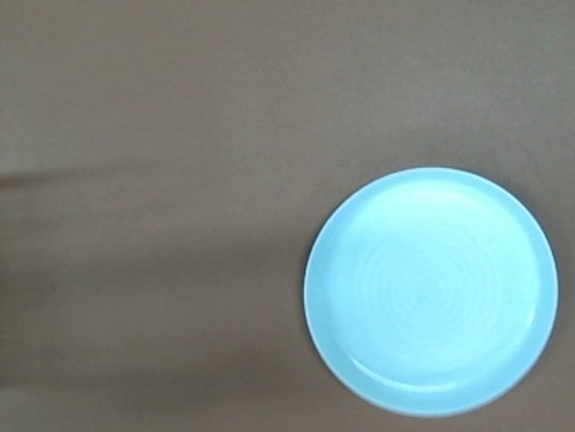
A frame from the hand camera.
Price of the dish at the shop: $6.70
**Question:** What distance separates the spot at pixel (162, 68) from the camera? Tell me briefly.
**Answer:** Somewhere near 19.7 in.

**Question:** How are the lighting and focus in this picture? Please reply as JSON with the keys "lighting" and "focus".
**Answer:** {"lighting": "dim and uneven background with soft dark shadows on the left, and a bright round item", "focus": "slightly soft"}

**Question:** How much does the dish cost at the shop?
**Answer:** The dish costs $6.70 at the shop.

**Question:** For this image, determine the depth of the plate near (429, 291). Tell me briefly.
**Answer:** 18.9 in from the camera.

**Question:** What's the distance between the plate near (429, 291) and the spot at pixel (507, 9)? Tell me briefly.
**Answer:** Around 8.3 in, point to point.

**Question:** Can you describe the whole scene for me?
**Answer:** A round, light blue plate with faint concentric rings rests on a plain brownish-grey surface, toward the lower right. Soft dark shadows stretch in from the left, and the rest of the surface looks empty.

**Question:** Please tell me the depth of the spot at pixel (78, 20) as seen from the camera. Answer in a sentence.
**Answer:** The depth is 20.0 in.

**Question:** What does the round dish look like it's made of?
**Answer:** Possibly glazed ceramic

